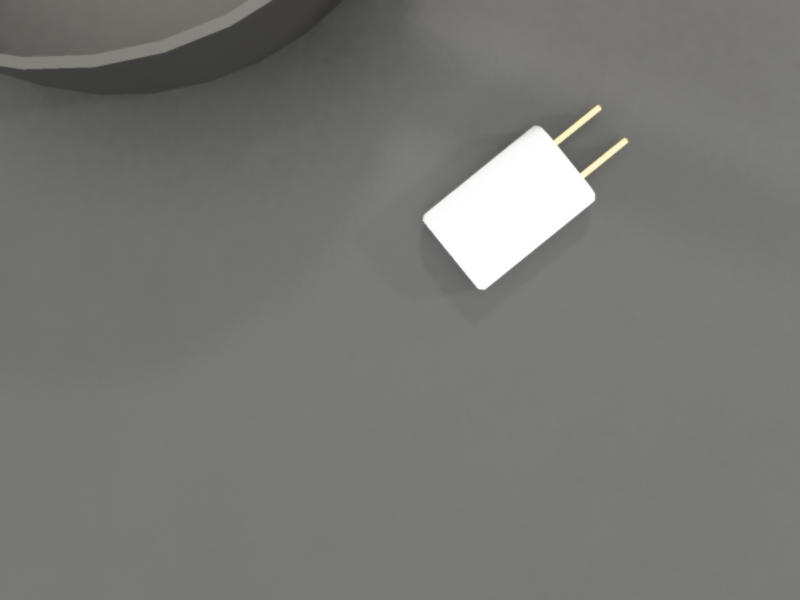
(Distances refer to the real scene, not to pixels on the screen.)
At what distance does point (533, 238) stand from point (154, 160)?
0.389 feet

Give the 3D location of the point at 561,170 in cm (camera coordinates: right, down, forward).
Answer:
(4.8, -3.8, 54.5)

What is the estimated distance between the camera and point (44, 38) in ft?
1.833

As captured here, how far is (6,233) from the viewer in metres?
0.564

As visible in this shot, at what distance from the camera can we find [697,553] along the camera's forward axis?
567 mm

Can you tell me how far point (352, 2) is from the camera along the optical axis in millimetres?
562

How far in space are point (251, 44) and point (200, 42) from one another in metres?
0.052

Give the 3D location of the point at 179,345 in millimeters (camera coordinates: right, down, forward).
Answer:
(-68, 14, 565)

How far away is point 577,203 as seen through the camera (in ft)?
1.794

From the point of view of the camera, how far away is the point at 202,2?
0.558 meters

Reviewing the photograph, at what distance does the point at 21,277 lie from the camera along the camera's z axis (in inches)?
22.24

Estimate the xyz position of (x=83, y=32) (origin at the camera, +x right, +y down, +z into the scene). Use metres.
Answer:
(-0.096, -0.081, 0.558)

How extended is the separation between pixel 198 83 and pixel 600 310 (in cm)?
14.1

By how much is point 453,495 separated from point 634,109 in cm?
13.1

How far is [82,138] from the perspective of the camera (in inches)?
22.19

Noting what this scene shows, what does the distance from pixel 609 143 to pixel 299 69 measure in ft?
0.320

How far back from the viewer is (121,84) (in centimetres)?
51.7

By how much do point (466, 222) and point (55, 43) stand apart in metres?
0.136
